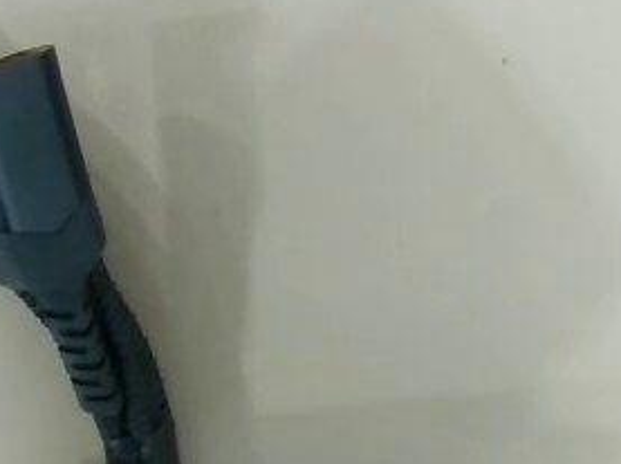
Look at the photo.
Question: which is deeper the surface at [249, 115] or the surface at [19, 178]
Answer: the surface at [249, 115]

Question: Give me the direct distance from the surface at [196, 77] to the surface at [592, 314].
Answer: 8.1 centimetres

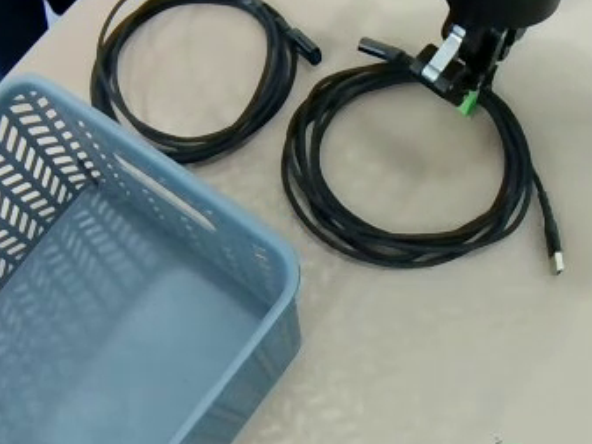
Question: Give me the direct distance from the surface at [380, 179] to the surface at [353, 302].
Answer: 8.9 centimetres

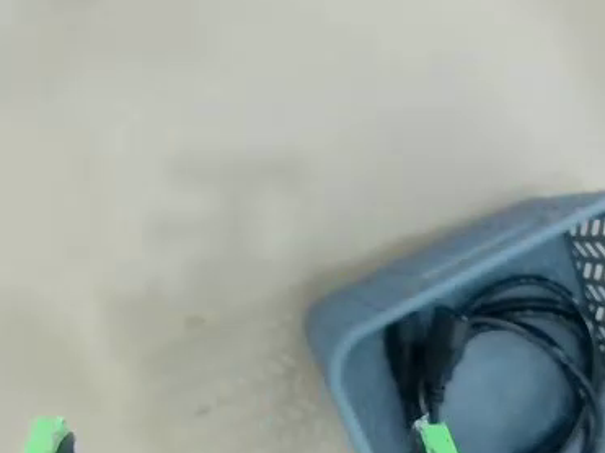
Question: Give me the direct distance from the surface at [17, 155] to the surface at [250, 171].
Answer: 14.9 centimetres

